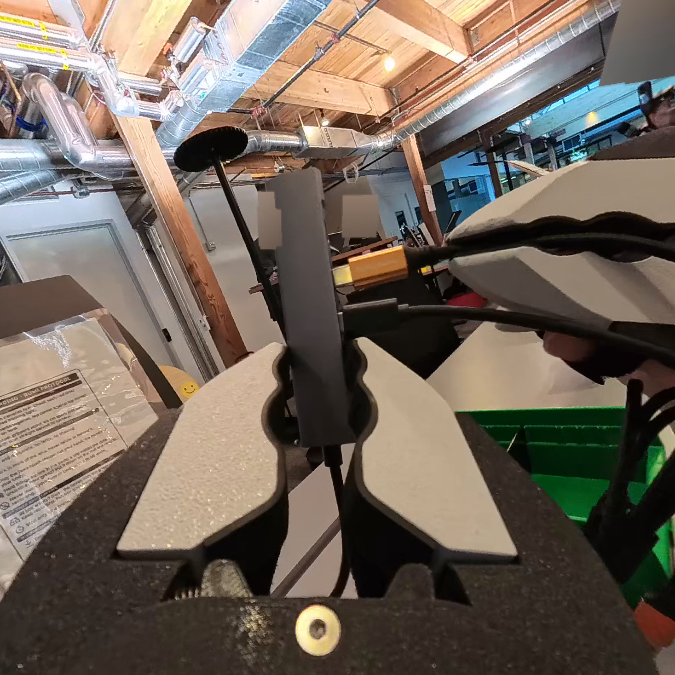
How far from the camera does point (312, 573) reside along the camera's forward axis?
0.48m

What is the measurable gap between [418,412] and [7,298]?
59.8cm

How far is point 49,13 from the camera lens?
265.0 centimetres

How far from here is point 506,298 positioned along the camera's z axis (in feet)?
0.44

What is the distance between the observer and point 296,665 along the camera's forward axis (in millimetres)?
42

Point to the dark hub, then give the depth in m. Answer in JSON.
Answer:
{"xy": [311, 306], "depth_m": 0.138}

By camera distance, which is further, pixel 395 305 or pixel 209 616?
pixel 395 305

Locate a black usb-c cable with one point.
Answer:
[373, 313]

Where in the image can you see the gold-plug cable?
[376,265]

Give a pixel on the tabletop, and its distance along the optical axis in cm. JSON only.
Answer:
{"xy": [498, 359], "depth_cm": 114.2}

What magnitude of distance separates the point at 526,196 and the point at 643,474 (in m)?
0.47

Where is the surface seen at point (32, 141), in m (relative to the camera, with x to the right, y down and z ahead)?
(-2.319, -1.449, 2.869)

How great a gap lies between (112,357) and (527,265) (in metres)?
0.47

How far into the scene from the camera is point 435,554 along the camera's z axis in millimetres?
60

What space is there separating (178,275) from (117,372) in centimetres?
475.6

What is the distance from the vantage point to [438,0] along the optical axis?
15.104 feet

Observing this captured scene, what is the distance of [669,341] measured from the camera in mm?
129

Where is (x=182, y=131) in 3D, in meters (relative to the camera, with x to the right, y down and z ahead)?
(-1.352, -1.748, 3.349)

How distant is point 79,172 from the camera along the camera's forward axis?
3.33 m
